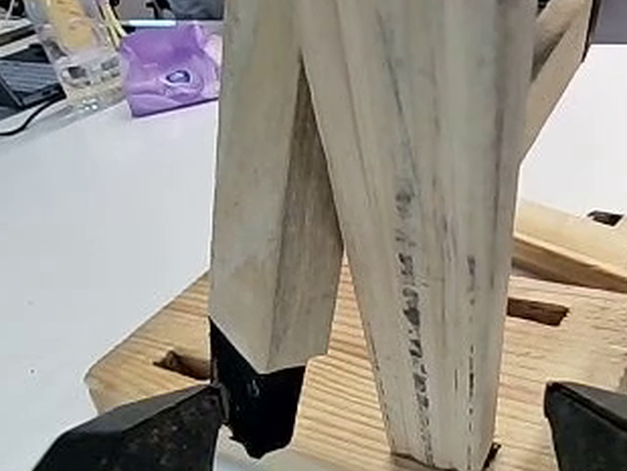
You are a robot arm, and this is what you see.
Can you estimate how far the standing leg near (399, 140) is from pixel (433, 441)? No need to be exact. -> 101 mm
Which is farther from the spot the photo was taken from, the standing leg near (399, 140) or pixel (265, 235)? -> pixel (265, 235)
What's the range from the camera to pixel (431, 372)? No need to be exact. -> 152 mm
